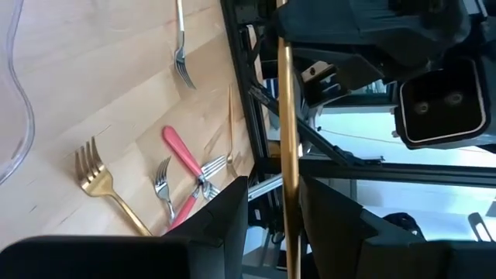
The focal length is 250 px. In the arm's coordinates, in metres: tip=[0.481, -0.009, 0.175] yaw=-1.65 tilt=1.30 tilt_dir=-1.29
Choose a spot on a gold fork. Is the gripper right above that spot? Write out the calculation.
Gold fork: pixel (95, 178)
Where the gripper would land: (273, 185)
Error right in the image ≈ 0.062 m (as if seen from straight overhead; perspective puts the point's pixel left of the landing spot)
Error up in the image ≈ -0.012 m (as if seen from straight overhead; perspective puts the point's pixel above the landing spot)
Image right, in the arm's axes = (cos(yaw), sin(yaw)) = (cos(-1.65), sin(-1.65)) = (-0.079, -0.997)
Image up, in the arm's axes = (-sin(yaw), cos(yaw)) = (0.997, -0.079)
Move = error right * image right + error up * image up = 0.062 * (-0.079, -0.997) + (-0.012) * (0.997, -0.079) = (-0.017, -0.061) m
Target = tip + move = (0.481, -0.009) + (-0.017, -0.061) = (0.464, -0.070) m
Distance to move = sqrt((-0.017)^2 + (-0.061)^2) = 0.063 m
Lined up (within 0.02 m)? 0.063 >= 0.02, so no
